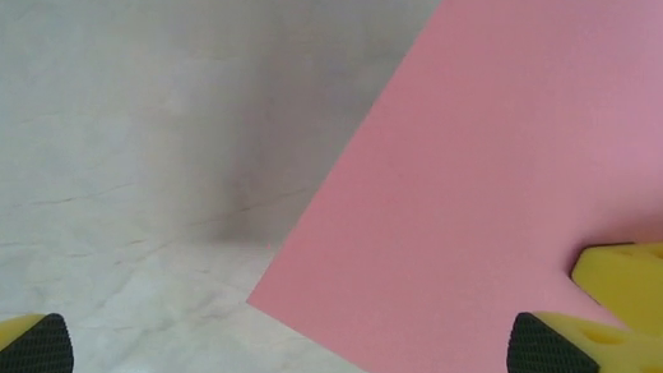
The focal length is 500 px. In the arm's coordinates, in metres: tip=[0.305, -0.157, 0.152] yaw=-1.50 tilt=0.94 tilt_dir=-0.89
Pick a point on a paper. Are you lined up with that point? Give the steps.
Paper: at (495, 187)
Spot straight below the gripper: (10, 253)
Error right in the picture ≈ 0.124 m
Error up in the picture ≈ 0.023 m
Picture right, in the arm's axes = (cos(yaw), sin(yaw)) = (cos(-1.50), sin(-1.50)) = (0.071, -0.997)
Picture up, in the arm's axes = (-sin(yaw), cos(yaw)) = (0.997, 0.071)
Move = error right × picture right + error up × picture up = 0.124 × (0.071, -0.997) + 0.023 × (0.997, 0.071) = (0.032, -0.122) m
Target = tip + move = (0.305, -0.157) + (0.032, -0.122) = (0.337, -0.279) m
Distance to move = √(0.032² + (-0.122)²) = 0.126 m
Lined up (within 0.02 m)? 0.126 ≥ 0.02, so no
